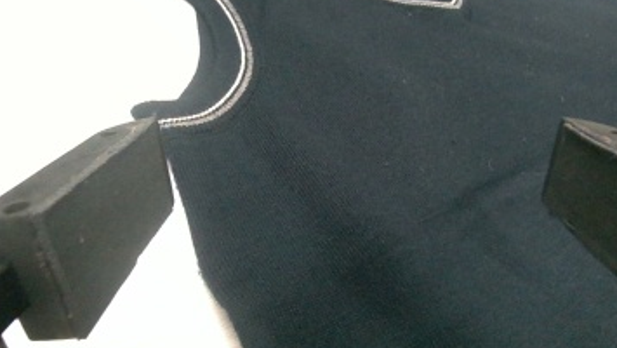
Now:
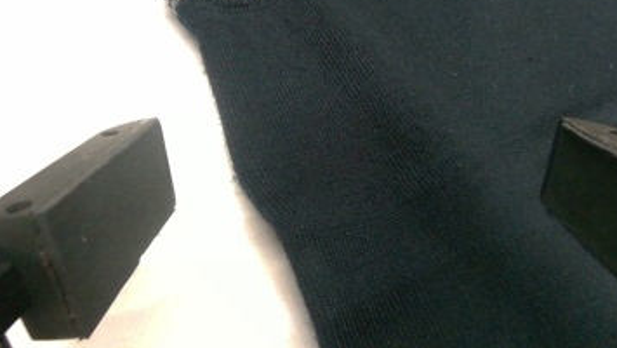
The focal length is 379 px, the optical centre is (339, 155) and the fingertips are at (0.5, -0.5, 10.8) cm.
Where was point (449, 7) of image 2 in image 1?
[382, 108]
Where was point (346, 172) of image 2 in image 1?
[293, 258]
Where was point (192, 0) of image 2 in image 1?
[165, 133]
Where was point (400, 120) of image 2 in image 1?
[335, 209]
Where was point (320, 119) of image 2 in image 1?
[271, 215]
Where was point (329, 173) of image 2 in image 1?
[277, 260]
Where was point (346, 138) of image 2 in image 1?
[293, 229]
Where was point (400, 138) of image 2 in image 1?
[335, 224]
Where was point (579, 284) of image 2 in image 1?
[493, 335]
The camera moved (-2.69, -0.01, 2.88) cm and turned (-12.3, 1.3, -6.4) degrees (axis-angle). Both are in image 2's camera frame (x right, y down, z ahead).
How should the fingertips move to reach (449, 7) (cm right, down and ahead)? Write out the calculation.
Same point in image 1: (382, 108)
Lens distortion: small
Corrected for the turn = (382, 108) rotated by (12.3, -1.3, 6.4) degrees = (385, 27)
Disparity in x = 385 - 449 = -64 px
Pixels from centre = 385 - 339 = 46 px
Depth = (focal length · move right - pixels from centre · move ahead) / disparity = (379 · (-2.69) - 46 · 2.88) / (-64) = (-1019.51 - 132.48) / (-64) = -1151.99 / (-64) = 18.0 cm
Right of the camera = (x - centre x) · depth / focal length = (449 - 339) · 18.0 / 379 = 5.2 cm
Down from the camera = (y - centre y) · depth / focal length = (7 - 155) · 18.0 / 379 = -7.0 cm
Offset = (right, down, depth) - fingertips = (5.2, -7.0, 18.0) - (0.5, -0.5, 10.8) = (4.7, -6.5, 7.2) cm
Between the fingers? no
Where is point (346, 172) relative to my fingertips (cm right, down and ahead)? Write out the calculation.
Same point in image 1: (293, 258)
Lens distortion: small
Corrected for the turn = (293, 258) rotated by (12.3, -1.3, 6.4) degrees = (279, 169)
Disparity in x = 279 - 346 = -67 px
Pixels from centre = 279 - 339 = -60 px
Depth = (focal length · move right - pixels from centre · move ahead) / disparity = (379 · (-2.69) - (-60) · 2.88) / (-67) = (-1019.51 - (-172.8)) / (-67) = -846.71 / (-67) = 12.6 cm
Right of the camera = (x - centre x) · depth / focal length = (346 - 339) · 12.6 / 379 = 0.2 cm
Down from the camera = (y - centre y) · depth / focal length = (172 - 155) · 12.6 / 379 = 0.6 cm
Offset = (right, down, depth) - fingertips = (0.2, 0.6, 12.6) - (0.5, -0.5, 10.8) = (-0.3, 1.1, 1.8) cm
Between the fingers? maybe
